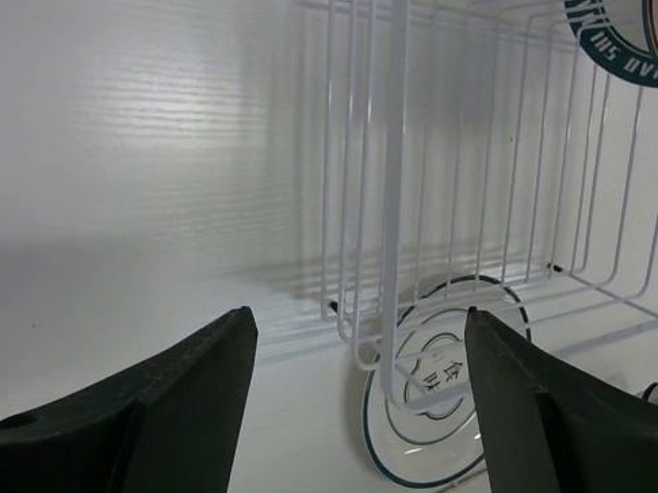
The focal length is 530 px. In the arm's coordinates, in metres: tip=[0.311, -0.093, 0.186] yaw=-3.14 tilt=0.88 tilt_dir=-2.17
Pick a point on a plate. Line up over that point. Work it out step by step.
Plate: at (425, 448)
Going straight down, the gripper lands at: (185, 238)
Offset right in the picture ~ 0.182 m
Offset up in the picture ~ -0.195 m
Picture right, in the arm's axes = (cos(yaw), sin(yaw)) = (cos(-3.14), sin(-3.14)) = (-1.000, -0.002)
Picture up, in the arm's axes = (-sin(yaw), cos(yaw)) = (0.002, -1.000)
Move = offset right * picture right + offset up * picture up = 0.182 * (-1.000, -0.002) + (-0.195) * (0.002, -1.000) = (-0.182, 0.195) m
Goal = tip + move = (0.311, -0.093) + (-0.182, 0.195) = (0.129, 0.102) m
Length of the move = sqrt((-0.182)**2 + 0.195**2) = 0.267 m
Lined up to begin with (within 0.02 m)? 0.267 >= 0.02, so no
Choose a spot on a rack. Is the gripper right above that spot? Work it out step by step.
Rack: at (489, 156)
Going straight down, the gripper lands at: (185, 238)
Offset right in the picture ~ 0.237 m
Offset up in the picture ~ 0.043 m
Picture right, in the arm's axes = (cos(yaw), sin(yaw)) = (cos(-3.14), sin(-3.14)) = (-1.000, -0.002)
Picture up, in the arm's axes = (-sin(yaw), cos(yaw)) = (0.002, -1.000)
Move = offset right * picture right + offset up * picture up = 0.237 * (-1.000, -0.002) + 0.043 * (0.002, -1.000) = (-0.237, -0.043) m
Goal = tip + move = (0.311, -0.093) + (-0.237, -0.043) = (0.074, -0.136) m
Length of the move = sqrt((-0.237)**2 + (-0.043)**2) = 0.241 m
Lined up (within 0.02 m)? 0.241 >= 0.02, so no
